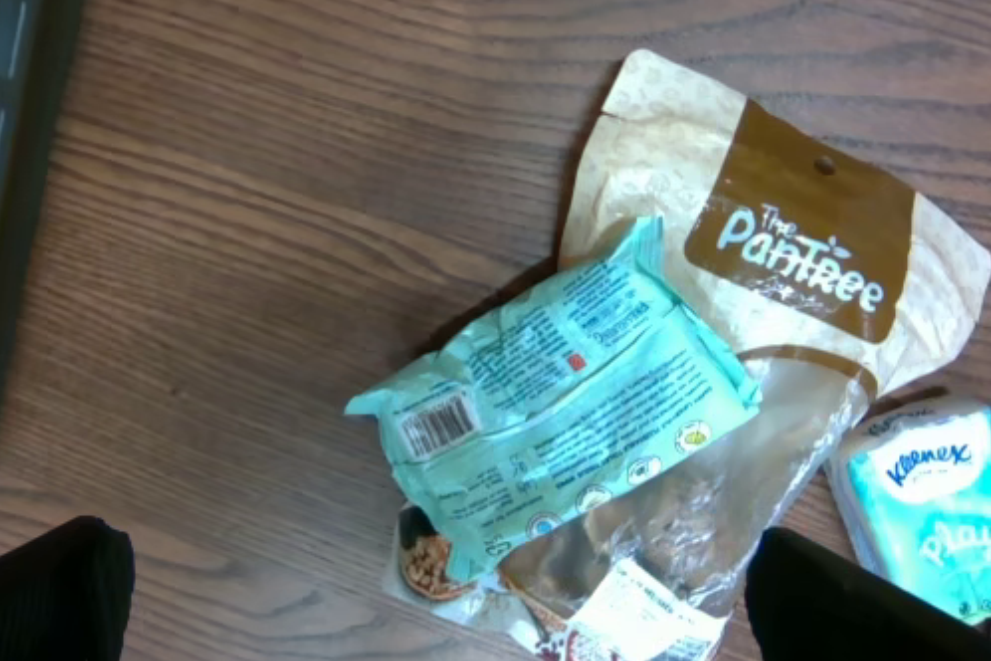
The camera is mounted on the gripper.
How far in front of the tool tip does the teal packet at (586, 385) sit along the approach axis, ignoring sideways offset? Answer in m. Roughly is fine.
0.11 m.
How much lateral travel brings the tool tip in line with the Kleenex pack at (918, 466)? Answer in m. Roughly is fine.
0.17 m right.
Tell me whether the jaws would still fall short of the Kleenex pack at (918, 466) once pushed 0.2 m along their axis. Yes or no?
No.
If you want to line up with the teal packet at (586, 385), is it a left or a right move?
Right.
